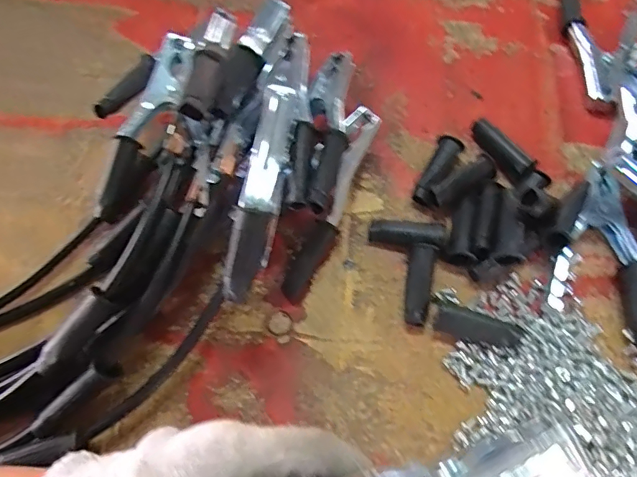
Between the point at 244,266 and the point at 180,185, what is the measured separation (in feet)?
0.366

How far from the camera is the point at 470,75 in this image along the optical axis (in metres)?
0.439

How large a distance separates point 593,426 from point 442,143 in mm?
238

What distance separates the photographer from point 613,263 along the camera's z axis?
36.4cm

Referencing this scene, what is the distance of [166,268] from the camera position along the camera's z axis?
0.330 meters

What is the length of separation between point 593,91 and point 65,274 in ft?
1.565

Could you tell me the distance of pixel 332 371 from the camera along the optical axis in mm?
343

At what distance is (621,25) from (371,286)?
38.7 cm

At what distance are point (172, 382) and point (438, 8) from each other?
16.97 inches

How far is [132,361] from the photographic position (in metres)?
0.347

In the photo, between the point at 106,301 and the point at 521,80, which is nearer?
the point at 106,301

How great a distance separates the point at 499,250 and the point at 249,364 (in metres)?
0.203

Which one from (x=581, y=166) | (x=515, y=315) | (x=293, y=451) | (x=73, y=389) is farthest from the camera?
(x=581, y=166)

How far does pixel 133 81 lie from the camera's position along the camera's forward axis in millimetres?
370

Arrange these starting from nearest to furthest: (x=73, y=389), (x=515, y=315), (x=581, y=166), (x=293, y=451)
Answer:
1. (x=293, y=451)
2. (x=73, y=389)
3. (x=515, y=315)
4. (x=581, y=166)

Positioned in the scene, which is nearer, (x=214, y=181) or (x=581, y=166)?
(x=214, y=181)

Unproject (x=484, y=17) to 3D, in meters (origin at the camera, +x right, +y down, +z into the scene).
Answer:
(0.168, -0.224, 0.465)

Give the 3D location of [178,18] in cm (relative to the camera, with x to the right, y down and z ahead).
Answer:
(-14.5, -22.9, 49.4)

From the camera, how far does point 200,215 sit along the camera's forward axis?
1.136 ft

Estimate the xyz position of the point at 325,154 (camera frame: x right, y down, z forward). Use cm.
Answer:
(0.5, -6.0, 33.3)

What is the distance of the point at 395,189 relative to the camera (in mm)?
392

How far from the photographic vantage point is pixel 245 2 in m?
0.495

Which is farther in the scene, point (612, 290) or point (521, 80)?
point (521, 80)
